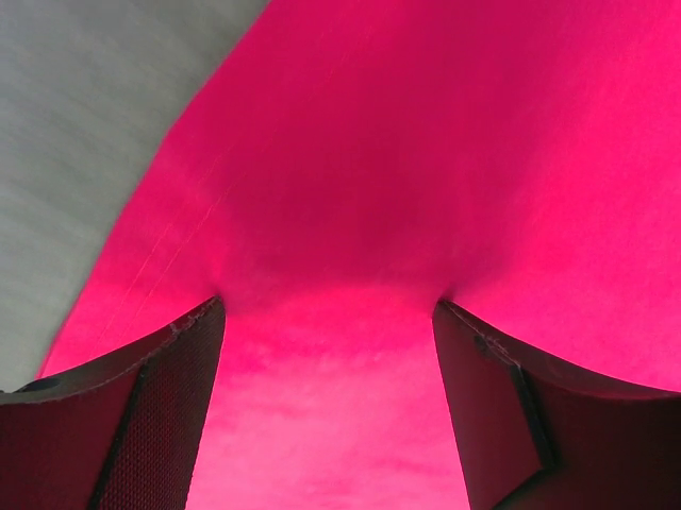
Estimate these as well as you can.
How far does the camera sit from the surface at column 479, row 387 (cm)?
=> ~10.3cm
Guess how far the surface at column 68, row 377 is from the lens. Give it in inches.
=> ~3.1in
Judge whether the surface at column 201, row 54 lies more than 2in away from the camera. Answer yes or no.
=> yes
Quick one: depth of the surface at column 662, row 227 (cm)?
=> ~14.6cm
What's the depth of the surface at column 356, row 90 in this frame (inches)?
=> ~4.4in
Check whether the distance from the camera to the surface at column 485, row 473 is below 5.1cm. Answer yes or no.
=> no
